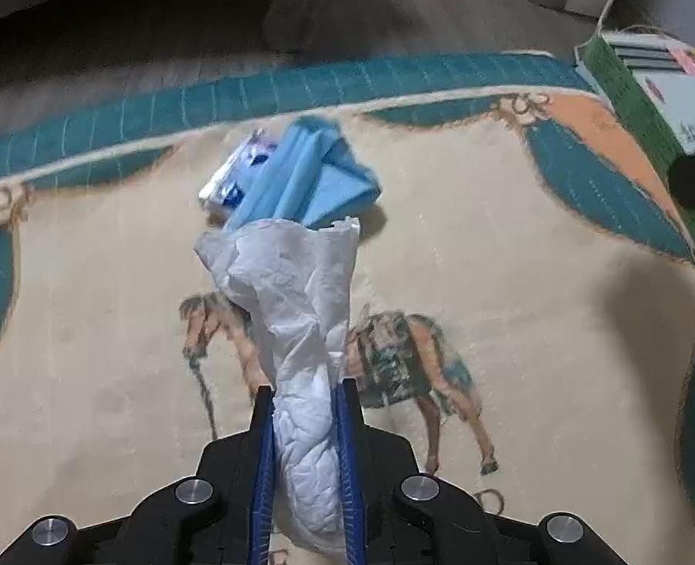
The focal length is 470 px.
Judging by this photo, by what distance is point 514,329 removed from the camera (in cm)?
20.3

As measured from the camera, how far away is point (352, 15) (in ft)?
2.45

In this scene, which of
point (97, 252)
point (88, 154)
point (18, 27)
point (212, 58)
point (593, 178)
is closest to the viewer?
point (97, 252)

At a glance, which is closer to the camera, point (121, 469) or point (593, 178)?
point (121, 469)

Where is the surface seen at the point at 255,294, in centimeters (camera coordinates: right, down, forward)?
(-2.0, 0.3, 10.1)

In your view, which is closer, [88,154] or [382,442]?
[382,442]

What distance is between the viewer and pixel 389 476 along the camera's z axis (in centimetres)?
8.2

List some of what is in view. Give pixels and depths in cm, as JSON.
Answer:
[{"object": "medicine box", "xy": [686, 112], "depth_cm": 13.0}, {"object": "crumpled white tissue", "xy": [302, 360], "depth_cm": 10.0}, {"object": "blue face mask", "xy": [317, 174], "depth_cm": 20.8}, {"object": "rug", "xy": [579, 251], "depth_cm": 22.4}, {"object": "small wrapper", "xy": [236, 174], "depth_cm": 21.8}]

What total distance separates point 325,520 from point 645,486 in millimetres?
159

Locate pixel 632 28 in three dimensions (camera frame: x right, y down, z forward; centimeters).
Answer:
(68.4, -58.9, 85.1)

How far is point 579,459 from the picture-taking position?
172 mm

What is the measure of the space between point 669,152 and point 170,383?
0.21 m

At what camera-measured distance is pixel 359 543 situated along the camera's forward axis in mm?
68

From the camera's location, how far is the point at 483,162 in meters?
0.25

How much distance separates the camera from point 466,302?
0.687 feet

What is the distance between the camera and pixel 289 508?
9.4cm

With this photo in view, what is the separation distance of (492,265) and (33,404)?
0.717 ft

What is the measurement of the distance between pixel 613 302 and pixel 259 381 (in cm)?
17.2
